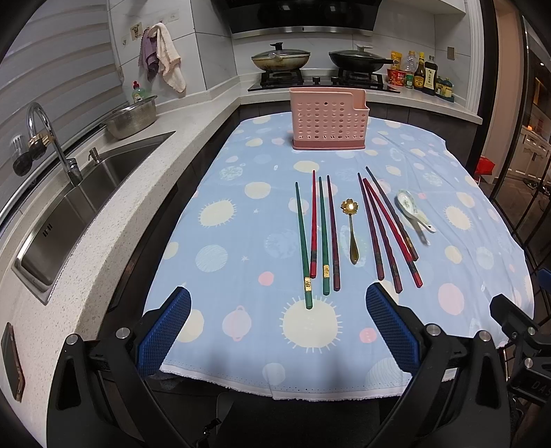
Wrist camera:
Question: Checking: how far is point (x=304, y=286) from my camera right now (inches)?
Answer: 9.8 inches

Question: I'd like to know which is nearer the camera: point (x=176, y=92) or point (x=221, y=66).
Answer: point (x=176, y=92)

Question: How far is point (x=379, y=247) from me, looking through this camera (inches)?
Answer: 10.8 inches

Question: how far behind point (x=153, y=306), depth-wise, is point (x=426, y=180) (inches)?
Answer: 5.1 inches

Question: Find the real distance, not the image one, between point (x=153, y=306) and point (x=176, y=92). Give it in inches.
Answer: 37.7 inches

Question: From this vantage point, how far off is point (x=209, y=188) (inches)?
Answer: 16.2 inches

